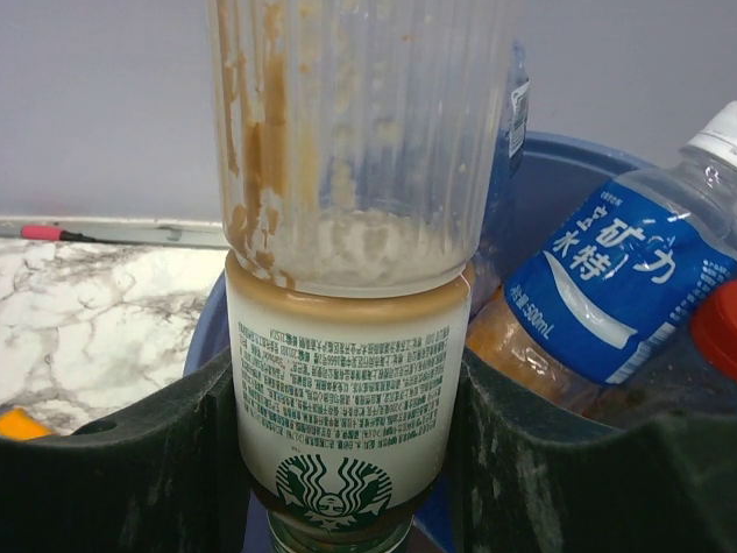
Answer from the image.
The distance between the camera and pixel (x=233, y=357) comes out to 95 mm.
The distance from the camera to pixel (x=652, y=277) exceeds that to pixel (x=402, y=224) by 94 mm.
From the lens, pixel (x=89, y=80) is about 416 mm away.
